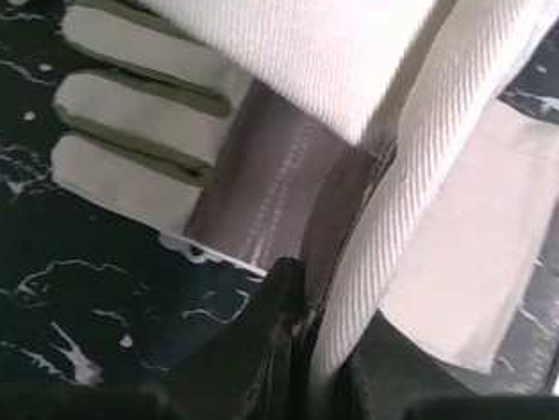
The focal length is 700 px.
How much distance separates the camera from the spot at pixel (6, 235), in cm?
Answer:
About 36.4 centimeters
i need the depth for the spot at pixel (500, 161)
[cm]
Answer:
About 33.9 centimeters
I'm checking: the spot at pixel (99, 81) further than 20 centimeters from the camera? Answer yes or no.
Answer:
Yes
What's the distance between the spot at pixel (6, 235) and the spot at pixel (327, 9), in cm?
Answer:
About 30.6 centimeters
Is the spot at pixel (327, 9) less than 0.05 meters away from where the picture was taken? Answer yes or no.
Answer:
No
